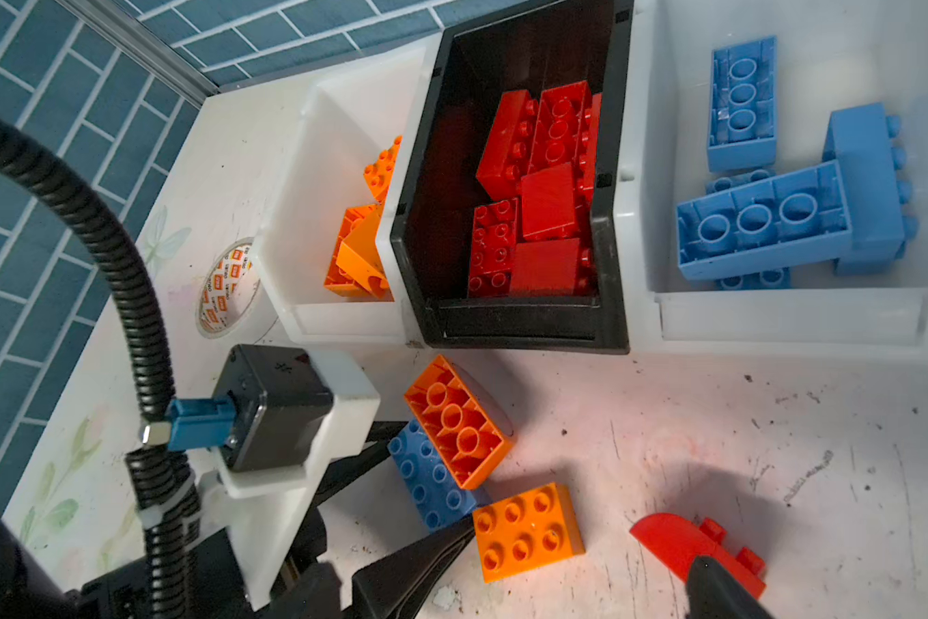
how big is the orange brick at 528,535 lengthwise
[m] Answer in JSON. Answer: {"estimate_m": 0.051}
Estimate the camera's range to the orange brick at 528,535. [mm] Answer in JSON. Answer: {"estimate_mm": 225}
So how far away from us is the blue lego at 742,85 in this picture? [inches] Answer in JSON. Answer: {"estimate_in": 9.7}
